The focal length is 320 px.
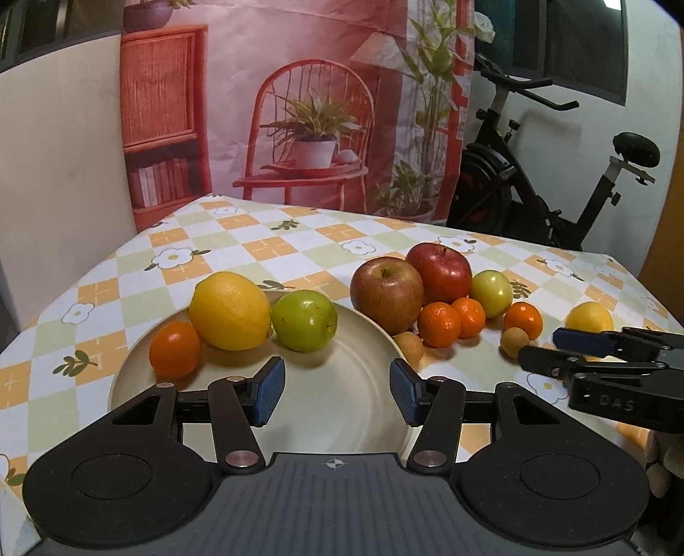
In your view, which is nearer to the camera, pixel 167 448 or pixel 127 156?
pixel 167 448

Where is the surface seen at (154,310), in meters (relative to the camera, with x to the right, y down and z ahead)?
(-0.184, 0.021, 0.288)

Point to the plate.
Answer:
(342,428)

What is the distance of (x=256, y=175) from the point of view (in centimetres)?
86.8

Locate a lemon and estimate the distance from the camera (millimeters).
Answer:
(230,311), 222 millimeters

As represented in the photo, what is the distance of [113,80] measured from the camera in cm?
67.5

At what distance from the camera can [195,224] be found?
477mm

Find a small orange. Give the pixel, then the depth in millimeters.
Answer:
[174, 350], 204 millimeters

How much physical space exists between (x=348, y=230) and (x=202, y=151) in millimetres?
520

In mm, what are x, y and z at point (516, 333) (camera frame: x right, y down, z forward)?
(166, 41, 260)

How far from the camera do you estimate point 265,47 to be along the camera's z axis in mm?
667

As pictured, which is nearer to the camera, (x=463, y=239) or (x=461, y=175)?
(x=463, y=239)

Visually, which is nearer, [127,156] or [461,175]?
[127,156]

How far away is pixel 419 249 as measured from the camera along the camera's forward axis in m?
0.310

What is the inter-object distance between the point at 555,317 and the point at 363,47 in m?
0.957

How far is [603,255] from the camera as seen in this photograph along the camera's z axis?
538mm

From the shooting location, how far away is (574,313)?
0.255m

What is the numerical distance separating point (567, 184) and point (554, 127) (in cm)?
29.9

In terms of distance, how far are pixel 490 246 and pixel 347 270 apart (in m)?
0.271

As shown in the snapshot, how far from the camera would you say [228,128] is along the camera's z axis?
2.440 feet

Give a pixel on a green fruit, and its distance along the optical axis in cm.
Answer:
(305, 314), 23.5 cm
